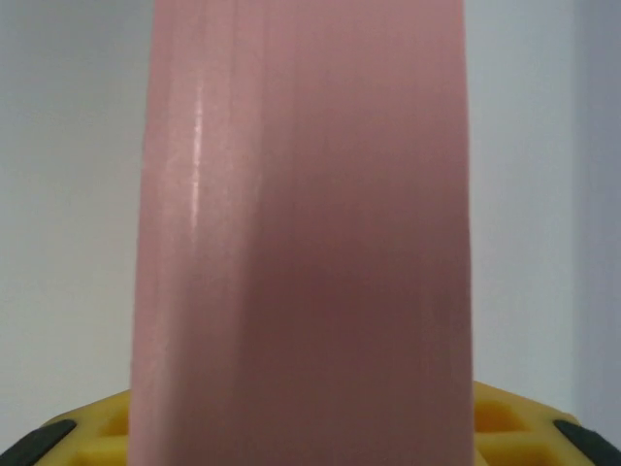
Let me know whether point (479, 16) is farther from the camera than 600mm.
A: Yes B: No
B
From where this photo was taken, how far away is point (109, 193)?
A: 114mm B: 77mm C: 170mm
C
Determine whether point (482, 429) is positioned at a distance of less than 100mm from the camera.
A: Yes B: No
A
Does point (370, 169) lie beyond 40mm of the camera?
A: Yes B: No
A
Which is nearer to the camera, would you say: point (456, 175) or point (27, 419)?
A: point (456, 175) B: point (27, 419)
A
